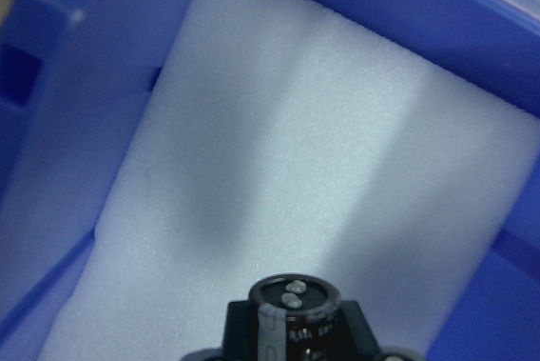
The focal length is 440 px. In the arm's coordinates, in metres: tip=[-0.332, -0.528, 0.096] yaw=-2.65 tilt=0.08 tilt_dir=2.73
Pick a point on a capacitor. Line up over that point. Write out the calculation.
Capacitor: at (294, 307)
Going straight down, the gripper lands at: (293, 327)
Offset right in the picture ≈ -0.002 m
Offset up in the picture ≈ 0.020 m
Picture right, in the arm's axes = (cos(yaw), sin(yaw)) = (cos(-2.65), sin(-2.65)) = (-0.882, -0.472)
Picture up, in the arm's axes = (-sin(yaw), cos(yaw)) = (0.472, -0.882)
Move = offset right · picture right + offset up · picture up = -0.002 · (-0.882, -0.472) + 0.020 · (0.472, -0.882) = (0.011, -0.017) m
Goal = tip + move = (-0.332, -0.528) + (0.011, -0.017) = (-0.321, -0.545) m
Distance to move = √(0.011² + (-0.017)²) = 0.02025 m
Already lined up (within 0.02 m)? 0.02025 ≥ 0.02, so no
